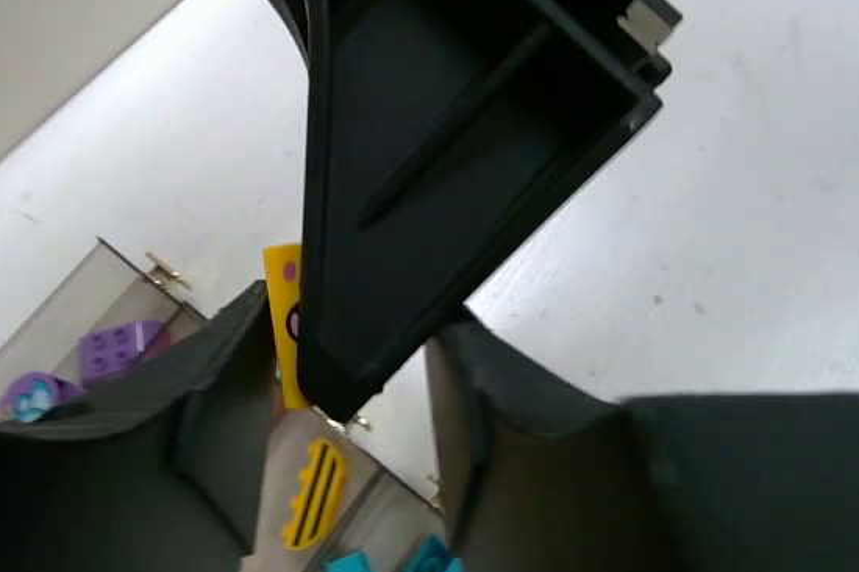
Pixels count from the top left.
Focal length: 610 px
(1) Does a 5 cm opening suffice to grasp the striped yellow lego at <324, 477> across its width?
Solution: Yep
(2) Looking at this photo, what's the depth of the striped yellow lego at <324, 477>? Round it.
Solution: 36 cm
